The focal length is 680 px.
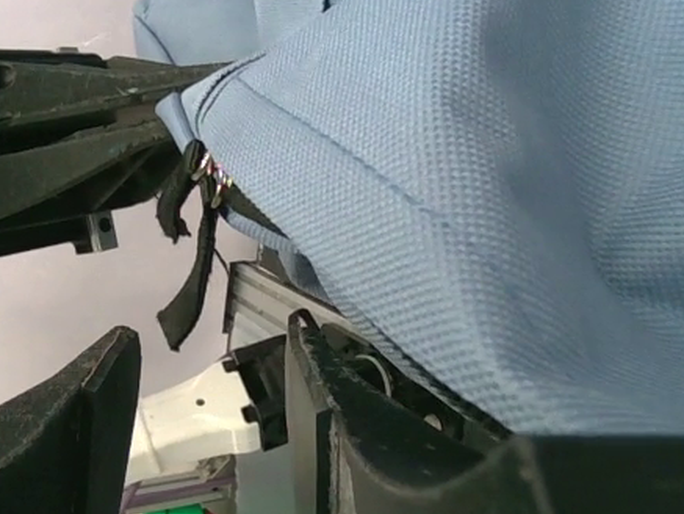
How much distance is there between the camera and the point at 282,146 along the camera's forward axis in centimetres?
12.6

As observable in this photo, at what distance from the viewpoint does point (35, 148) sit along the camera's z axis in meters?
0.203

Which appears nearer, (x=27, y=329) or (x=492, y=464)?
(x=492, y=464)

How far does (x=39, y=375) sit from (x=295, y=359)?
724 mm

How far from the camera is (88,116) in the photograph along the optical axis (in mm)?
204

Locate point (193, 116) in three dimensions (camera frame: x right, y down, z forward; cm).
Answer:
(-4.2, -4.0, 18.9)

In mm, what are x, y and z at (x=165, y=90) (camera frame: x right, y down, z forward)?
(-55, -51, 204)

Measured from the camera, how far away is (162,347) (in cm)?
83.4

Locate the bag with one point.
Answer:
(597, 162)

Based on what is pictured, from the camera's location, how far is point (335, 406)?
96 mm

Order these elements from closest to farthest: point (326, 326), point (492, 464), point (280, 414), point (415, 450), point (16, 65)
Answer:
point (492, 464), point (415, 450), point (16, 65), point (280, 414), point (326, 326)

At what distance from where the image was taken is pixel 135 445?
0.500m

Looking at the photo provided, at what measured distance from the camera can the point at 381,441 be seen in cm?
8.3

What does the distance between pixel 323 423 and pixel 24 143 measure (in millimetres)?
159

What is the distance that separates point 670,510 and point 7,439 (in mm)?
72

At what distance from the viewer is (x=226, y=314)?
0.880 meters

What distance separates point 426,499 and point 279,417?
0.498 m

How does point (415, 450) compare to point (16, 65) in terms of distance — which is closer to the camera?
point (415, 450)
